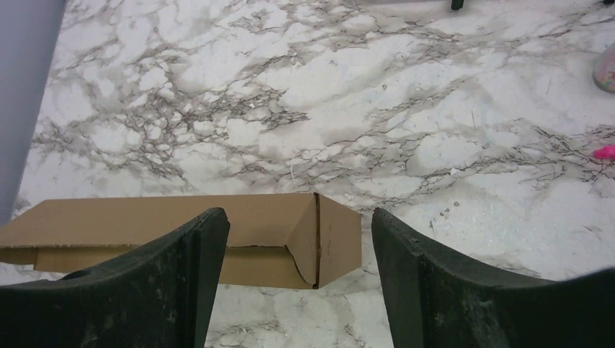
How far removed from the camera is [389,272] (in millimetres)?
116

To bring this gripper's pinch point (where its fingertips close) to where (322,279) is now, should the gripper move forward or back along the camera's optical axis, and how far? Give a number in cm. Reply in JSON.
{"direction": "forward", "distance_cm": 5.6}

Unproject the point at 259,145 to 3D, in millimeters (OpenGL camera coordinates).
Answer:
(-69, 42, -434)

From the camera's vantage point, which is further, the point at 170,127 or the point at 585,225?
the point at 170,127

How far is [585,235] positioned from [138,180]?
0.570 metres

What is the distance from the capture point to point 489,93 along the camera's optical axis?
14.02 inches

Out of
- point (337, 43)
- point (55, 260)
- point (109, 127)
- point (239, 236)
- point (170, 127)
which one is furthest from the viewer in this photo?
point (109, 127)

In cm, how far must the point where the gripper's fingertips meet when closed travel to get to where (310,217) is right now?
5.3

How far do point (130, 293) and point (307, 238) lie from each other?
0.131 metres

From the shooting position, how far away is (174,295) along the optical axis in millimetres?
92

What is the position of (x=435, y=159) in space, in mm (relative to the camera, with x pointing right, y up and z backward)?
(145, 19, -361)

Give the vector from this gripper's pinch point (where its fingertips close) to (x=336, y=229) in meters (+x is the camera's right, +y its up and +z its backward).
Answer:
(0.026, -0.023, -0.100)

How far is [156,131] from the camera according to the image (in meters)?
0.496

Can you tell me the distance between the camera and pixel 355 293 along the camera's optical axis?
0.359 m

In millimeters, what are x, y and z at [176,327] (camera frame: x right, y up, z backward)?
(-40, -45, -93)

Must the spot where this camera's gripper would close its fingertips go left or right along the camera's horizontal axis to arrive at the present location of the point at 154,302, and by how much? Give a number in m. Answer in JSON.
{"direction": "left", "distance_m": 0.035}

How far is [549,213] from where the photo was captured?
12.46 inches

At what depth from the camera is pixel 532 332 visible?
1.81 inches

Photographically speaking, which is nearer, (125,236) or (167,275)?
(167,275)

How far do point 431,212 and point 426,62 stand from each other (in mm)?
183

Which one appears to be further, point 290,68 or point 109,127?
point 109,127

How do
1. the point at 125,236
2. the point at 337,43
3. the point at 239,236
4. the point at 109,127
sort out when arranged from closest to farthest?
1. the point at 239,236
2. the point at 125,236
3. the point at 337,43
4. the point at 109,127

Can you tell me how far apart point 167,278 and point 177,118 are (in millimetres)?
450

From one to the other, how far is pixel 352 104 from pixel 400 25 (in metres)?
0.122

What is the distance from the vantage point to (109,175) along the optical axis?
0.508 meters

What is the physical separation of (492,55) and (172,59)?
46.7 cm

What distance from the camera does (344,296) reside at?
36.2 cm
